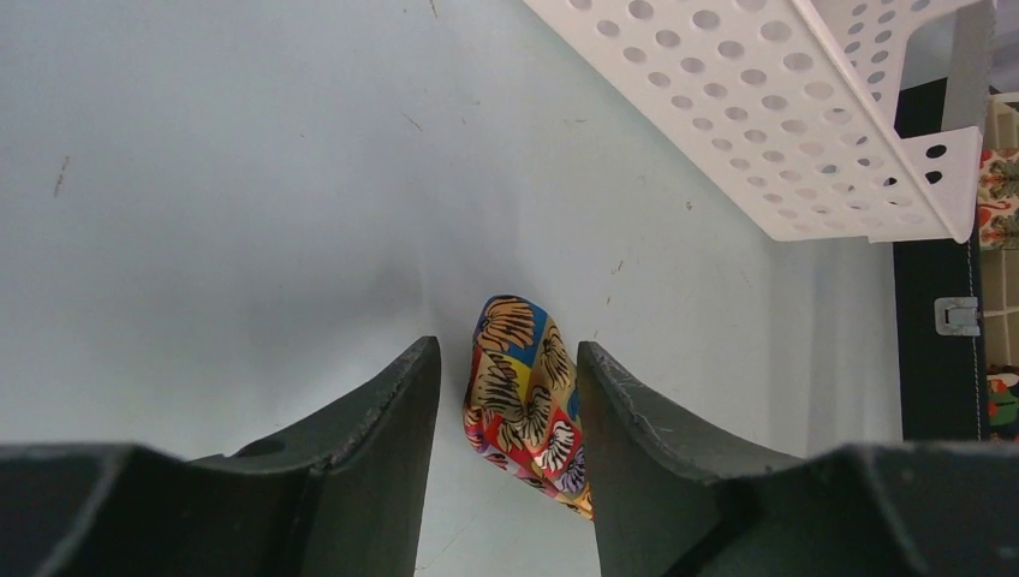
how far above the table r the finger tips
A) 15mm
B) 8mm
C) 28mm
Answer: C) 28mm
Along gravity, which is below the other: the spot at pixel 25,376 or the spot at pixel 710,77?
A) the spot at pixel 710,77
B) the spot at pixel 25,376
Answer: B) the spot at pixel 25,376
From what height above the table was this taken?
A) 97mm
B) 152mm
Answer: B) 152mm
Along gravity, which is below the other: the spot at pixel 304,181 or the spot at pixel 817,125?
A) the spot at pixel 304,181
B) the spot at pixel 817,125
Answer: A) the spot at pixel 304,181
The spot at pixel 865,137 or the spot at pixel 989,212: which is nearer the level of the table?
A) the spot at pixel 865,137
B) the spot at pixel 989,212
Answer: B) the spot at pixel 989,212
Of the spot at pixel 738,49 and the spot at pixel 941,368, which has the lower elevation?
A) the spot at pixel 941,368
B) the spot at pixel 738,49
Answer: A) the spot at pixel 941,368
